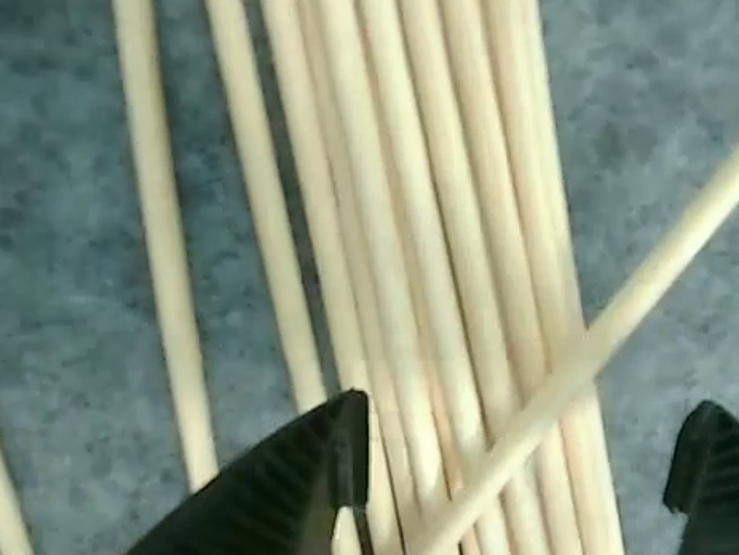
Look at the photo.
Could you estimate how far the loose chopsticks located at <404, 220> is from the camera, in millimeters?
140 millimeters
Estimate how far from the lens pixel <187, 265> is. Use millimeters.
148 millimeters
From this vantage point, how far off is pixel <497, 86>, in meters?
0.136 meters
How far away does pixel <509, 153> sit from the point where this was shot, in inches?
5.4 inches
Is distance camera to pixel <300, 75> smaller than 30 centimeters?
yes
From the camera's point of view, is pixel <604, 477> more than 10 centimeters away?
yes
